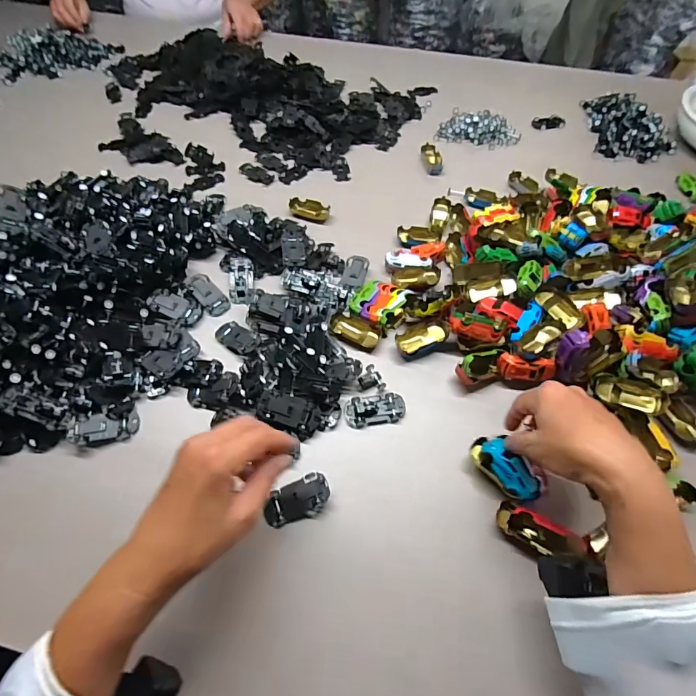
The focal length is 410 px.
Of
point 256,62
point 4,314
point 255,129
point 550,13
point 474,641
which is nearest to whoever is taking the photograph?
point 474,641

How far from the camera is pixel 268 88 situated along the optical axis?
0.78 m

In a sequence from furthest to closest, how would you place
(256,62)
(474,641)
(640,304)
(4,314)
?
(256,62) → (640,304) → (4,314) → (474,641)

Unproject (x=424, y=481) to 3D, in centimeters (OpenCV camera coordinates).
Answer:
(7.8, 13.6, 41.4)

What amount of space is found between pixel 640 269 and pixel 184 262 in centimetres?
59.9

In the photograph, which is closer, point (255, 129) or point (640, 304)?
point (640, 304)

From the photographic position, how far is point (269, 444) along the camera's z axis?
312 mm

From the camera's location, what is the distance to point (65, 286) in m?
0.47

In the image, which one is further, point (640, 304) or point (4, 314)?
point (640, 304)

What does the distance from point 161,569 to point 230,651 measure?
145 mm

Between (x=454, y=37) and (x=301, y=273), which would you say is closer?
(x=301, y=273)

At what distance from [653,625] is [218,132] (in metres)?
0.87

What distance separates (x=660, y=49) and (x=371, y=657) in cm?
245.2

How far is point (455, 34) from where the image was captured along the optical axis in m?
1.93

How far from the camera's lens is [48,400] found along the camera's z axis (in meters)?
0.43

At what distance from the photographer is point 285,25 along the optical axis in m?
2.10

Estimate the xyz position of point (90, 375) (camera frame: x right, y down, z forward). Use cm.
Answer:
(-29.1, 3.2, 46.0)

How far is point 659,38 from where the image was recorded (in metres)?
1.73

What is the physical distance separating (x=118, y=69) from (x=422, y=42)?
5.294 feet

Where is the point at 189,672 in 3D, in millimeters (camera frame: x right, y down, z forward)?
(-125, 256, 322)

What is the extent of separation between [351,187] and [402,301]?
10.90 inches

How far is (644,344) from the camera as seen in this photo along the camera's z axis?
451 millimetres

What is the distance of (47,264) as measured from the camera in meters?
0.48
